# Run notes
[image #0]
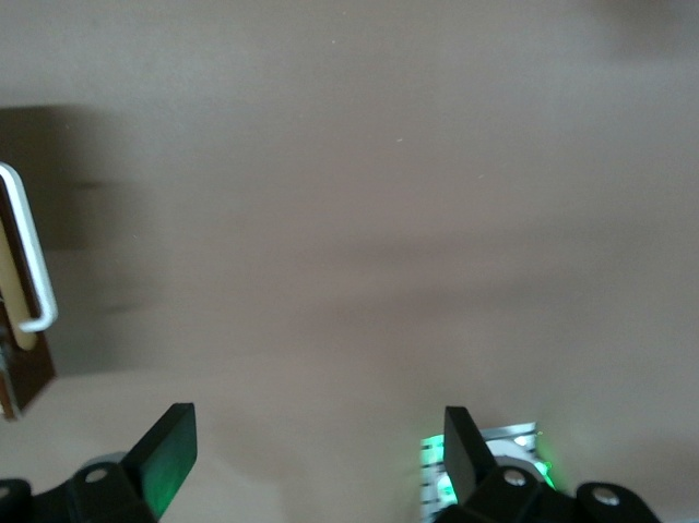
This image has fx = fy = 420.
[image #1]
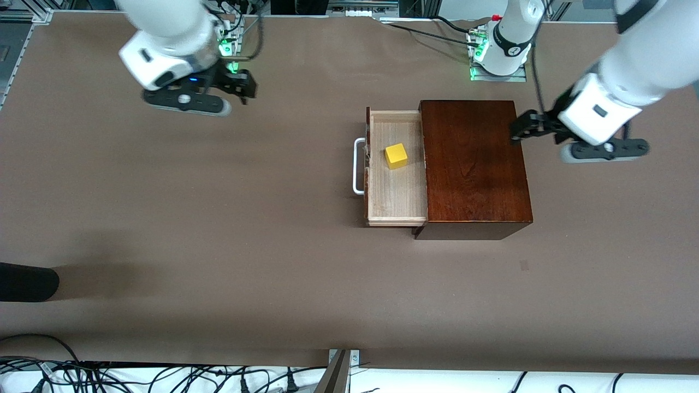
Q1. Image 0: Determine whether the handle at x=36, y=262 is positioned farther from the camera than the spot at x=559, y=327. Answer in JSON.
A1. {"value": false}

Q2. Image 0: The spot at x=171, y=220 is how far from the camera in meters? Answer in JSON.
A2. {"value_m": 0.555}

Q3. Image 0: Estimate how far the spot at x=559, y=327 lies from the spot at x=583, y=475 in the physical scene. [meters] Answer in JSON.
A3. {"value_m": 0.313}

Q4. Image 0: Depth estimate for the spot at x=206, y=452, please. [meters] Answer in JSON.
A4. {"value_m": 0.660}

